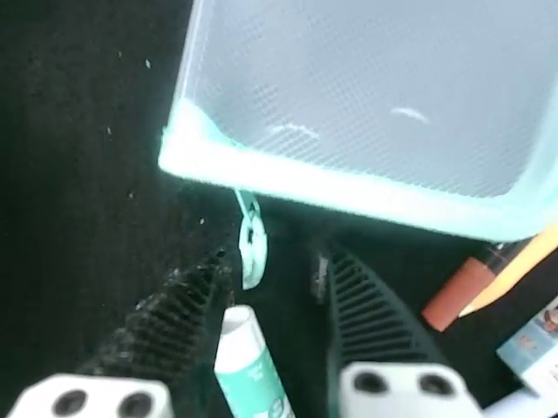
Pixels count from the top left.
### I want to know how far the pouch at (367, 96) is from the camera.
12.8 cm

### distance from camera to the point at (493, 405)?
14.9 cm

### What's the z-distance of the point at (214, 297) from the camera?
10.8 cm

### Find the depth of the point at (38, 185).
13.3 cm

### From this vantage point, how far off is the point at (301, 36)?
12.4 cm

